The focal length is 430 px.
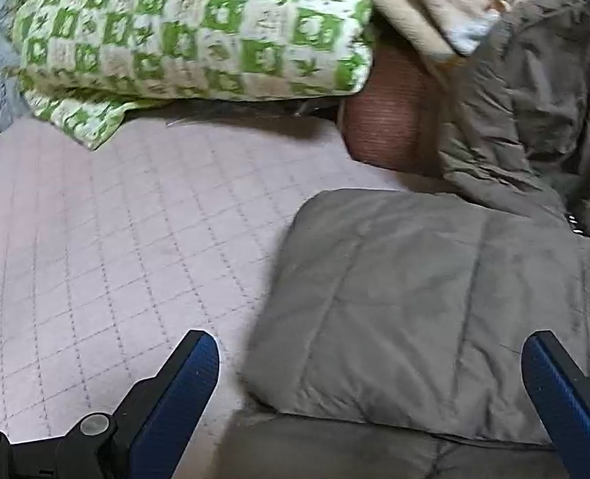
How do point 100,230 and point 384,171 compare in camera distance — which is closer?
point 100,230

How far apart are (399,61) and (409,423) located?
38.9 cm

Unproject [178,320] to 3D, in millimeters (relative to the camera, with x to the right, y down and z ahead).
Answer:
(-86, 59, 300)

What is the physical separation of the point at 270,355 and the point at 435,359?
8.6cm

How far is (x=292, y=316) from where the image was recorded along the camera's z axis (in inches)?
9.23

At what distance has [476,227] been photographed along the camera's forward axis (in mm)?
256

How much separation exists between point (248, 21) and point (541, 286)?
0.339 meters

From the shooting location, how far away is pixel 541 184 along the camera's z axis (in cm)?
36.7

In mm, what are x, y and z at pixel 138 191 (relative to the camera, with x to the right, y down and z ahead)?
(-162, -47, 417)

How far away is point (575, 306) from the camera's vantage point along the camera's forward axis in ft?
0.667

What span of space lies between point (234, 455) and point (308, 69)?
33.0cm

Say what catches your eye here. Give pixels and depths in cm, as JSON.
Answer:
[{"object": "pink bed cover", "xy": [29, 241], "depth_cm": 36.0}, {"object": "grey coat", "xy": [444, 310], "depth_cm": 21.3}]

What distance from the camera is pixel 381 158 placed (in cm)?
49.4

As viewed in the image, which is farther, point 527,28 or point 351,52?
point 351,52

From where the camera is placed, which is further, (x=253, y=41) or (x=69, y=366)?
(x=253, y=41)

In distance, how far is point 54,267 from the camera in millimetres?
337

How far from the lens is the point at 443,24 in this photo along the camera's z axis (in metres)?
0.365

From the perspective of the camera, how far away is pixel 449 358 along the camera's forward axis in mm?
195
